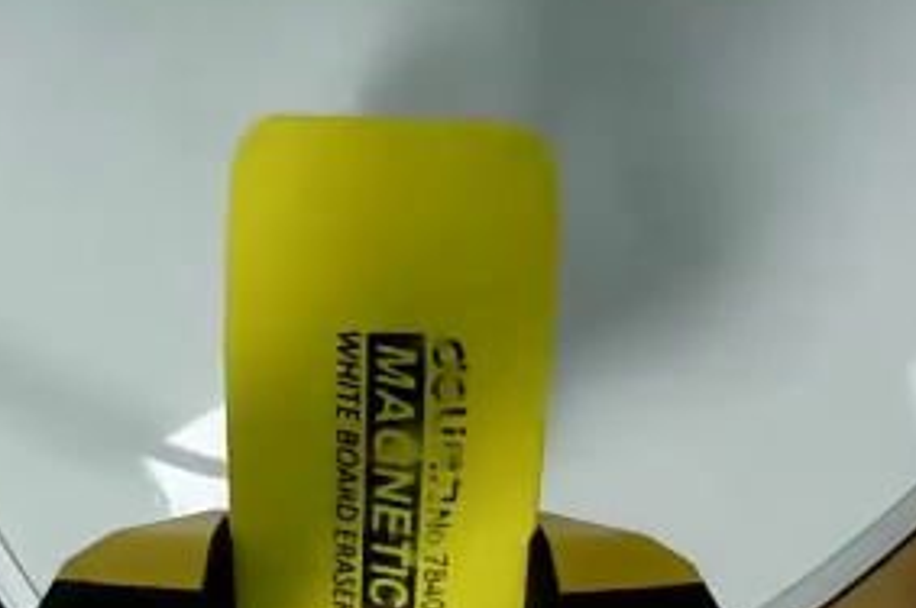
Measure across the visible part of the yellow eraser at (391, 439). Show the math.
True size ~ 4.3 cm
Opposite edges: (228, 431), (542, 447)
Size in the image = sqrt((542 - 228)**2 + (447 - 431)**2) = 314 px
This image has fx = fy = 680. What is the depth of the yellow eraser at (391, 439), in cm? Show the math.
Depth = focal length * true size / size in the image = 680 * 4.3 / 314 = 9.3 cm
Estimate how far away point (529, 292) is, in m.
0.092
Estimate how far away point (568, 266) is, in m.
0.176
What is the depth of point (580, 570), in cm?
8.1
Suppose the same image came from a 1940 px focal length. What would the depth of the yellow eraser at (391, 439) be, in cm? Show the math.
Depth = focal length * true size / size in the image = 1940 * 4.3 / 314 = 26.6 cm
